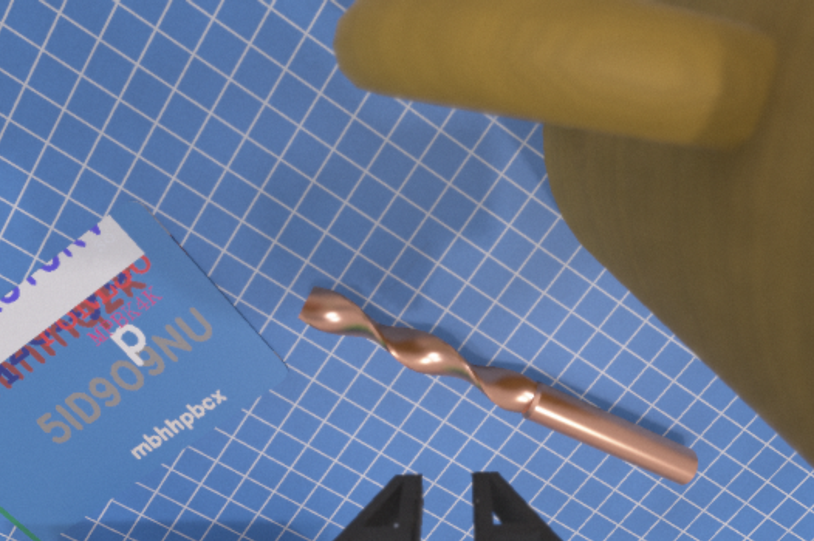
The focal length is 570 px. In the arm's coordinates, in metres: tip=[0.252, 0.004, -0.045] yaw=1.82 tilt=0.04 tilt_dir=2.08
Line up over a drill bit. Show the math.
Drill bit: pixel (508, 388)
Spot straight below the gripper: (442, 374)
Error right in the picture ≈ 0.016 m
Error up in the picture ≈ -0.004 m
Picture right, in the arm's axes = (cos(yaw), sin(yaw)) = (cos(1.82), sin(1.82)) = (-0.247, 0.969)
Picture up, in the arm's axes = (-sin(yaw), cos(yaw)) = (-0.969, -0.247)
Move = error right × picture right + error up × picture up = 0.016 × (-0.247, 0.969) + (-0.004) × (-0.969, -0.247) = (0.000, 0.016) m
New position = tip + move = (0.252, 0.004) + (0.000, 0.016) = (0.252, 0.020) m
Length of the move = √(0.000² + 0.016²) = 0.016 m
Lined up to begin with (within 0.02 m)? 0.016 < 0.02, so yes
